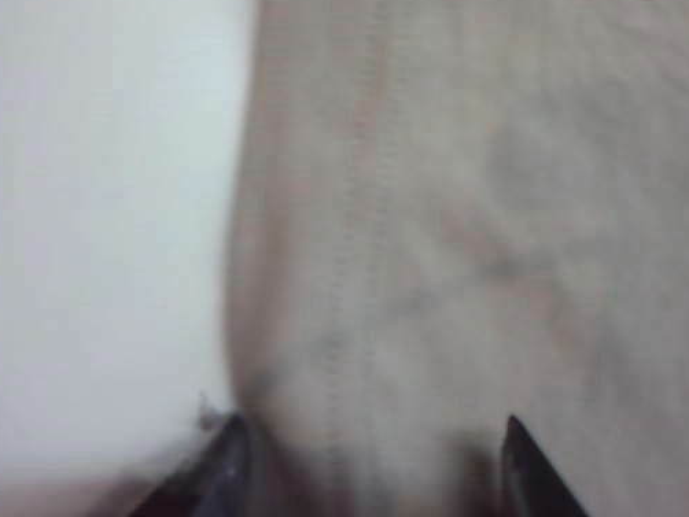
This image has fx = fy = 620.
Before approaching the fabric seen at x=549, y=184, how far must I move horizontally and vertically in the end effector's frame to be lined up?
right 3.2 cm / up 2.0 cm

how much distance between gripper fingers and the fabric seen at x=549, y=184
5.8 cm

